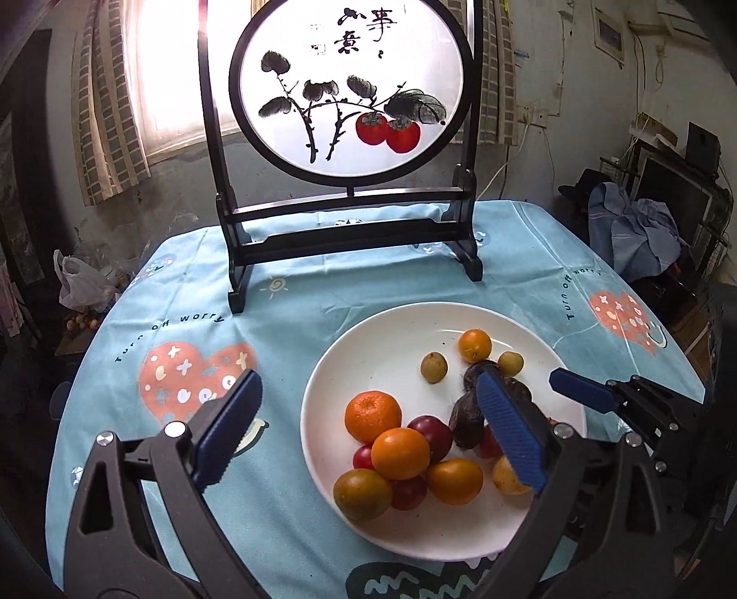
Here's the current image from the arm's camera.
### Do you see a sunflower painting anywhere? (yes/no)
no

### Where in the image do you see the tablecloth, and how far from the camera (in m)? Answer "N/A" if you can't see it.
column 184, row 323, 0.32 m

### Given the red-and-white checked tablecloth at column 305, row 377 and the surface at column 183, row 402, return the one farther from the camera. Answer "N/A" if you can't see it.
N/A

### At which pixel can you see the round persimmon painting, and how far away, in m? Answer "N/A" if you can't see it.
column 353, row 92, 0.28 m

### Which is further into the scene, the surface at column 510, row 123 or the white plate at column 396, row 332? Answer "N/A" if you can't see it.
the surface at column 510, row 123

